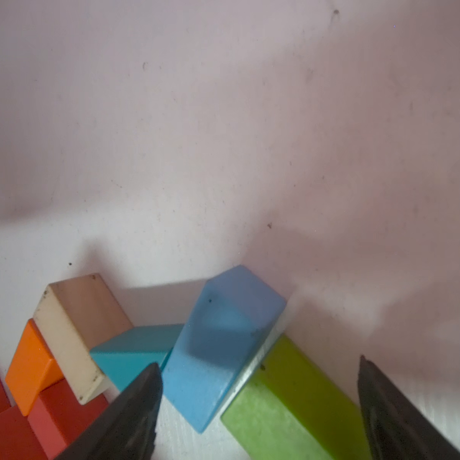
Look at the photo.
Forward gap along the gripper's pointing direction between gripper tips and the light blue block at column 237, row 310? Answer in centimeters.
The light blue block at column 237, row 310 is 1.2 cm ahead.
Forward gap along the gripper's pointing direction between gripper tips and the orange brick at column 33, row 372? Answer in centimeters.
The orange brick at column 33, row 372 is 4.2 cm ahead.
sideways + vertical offset from gripper axis to the green brick at column 291, row 417
Answer in centimeters.
Translate 1.0 cm right and 1.2 cm down.
vertical gripper-frame offset to the light blue block at column 237, row 310? Answer in centimeters.
Go 1.9 cm up.
Relative to where the hand is now, is the orange brick at column 33, row 372 left or right?
Left, as far as I can tell.
